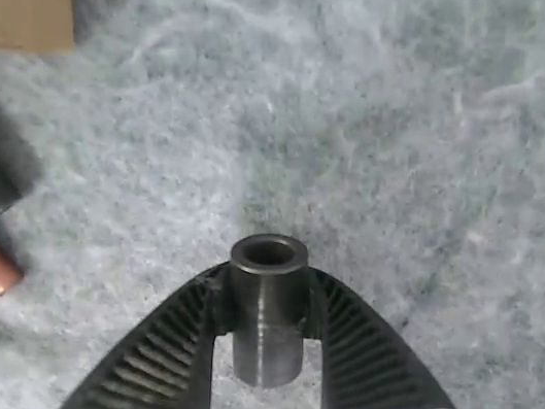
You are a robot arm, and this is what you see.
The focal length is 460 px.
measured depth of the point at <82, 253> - 5.4 in
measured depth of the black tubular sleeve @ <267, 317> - 4.4 in
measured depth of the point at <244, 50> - 4.8 in
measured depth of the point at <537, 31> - 4.5 in
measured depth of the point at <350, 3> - 4.6 in
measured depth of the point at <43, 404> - 5.8 in
